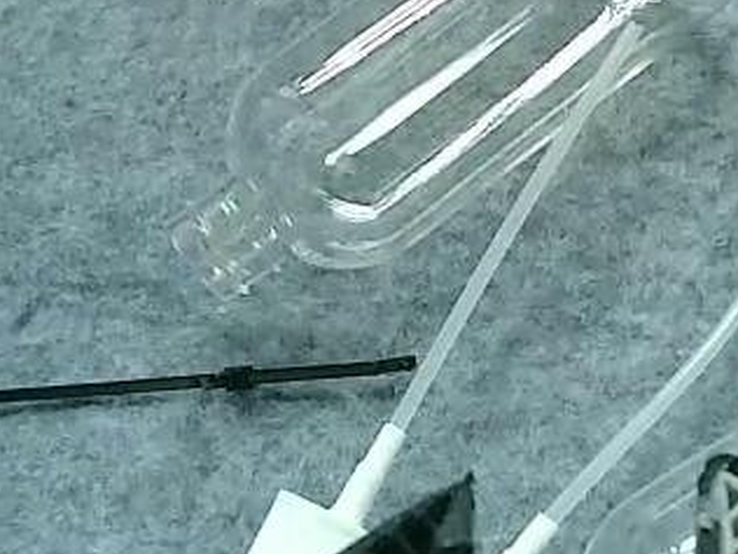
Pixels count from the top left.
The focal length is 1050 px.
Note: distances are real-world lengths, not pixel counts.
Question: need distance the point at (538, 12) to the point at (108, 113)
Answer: 9.7 cm

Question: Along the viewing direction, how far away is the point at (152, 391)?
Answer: 20.6 cm

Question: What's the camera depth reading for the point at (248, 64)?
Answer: 24.0 cm

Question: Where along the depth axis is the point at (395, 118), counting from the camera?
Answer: 22.1 cm

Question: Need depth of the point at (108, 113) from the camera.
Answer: 24.5 cm

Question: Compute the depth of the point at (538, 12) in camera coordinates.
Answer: 22.3 cm

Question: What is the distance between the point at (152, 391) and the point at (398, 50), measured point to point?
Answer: 8.7 cm

